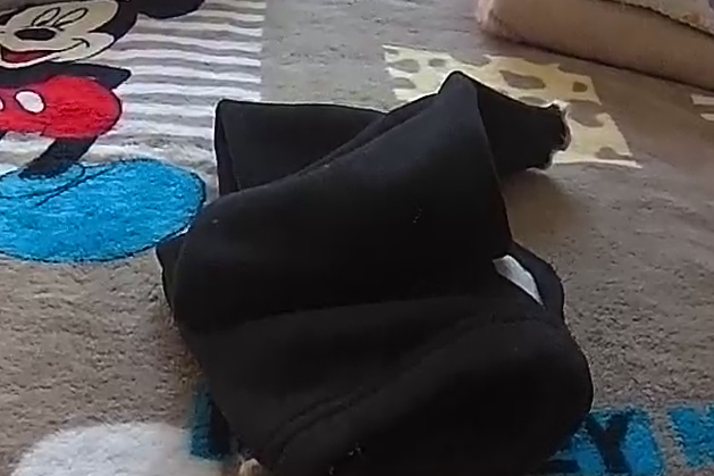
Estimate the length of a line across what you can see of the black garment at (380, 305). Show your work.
Physical size ≈ 14.6 cm
Edge pixels: (175, 325), (562, 288)
Size in pixels = √((562 - 175)² + (325 - 288)²) = 389 px
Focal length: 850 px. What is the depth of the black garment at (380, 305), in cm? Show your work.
Depth = focal length × physical size / size in pixels = 850 × 14.6 / 389 = 31.9 cm
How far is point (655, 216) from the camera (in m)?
0.431
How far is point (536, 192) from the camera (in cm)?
43.2
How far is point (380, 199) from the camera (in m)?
0.293
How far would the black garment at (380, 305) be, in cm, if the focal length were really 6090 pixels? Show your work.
Depth = focal length × physical size / size in pixels = 6090 × 14.6 / 389 = 228.6 cm
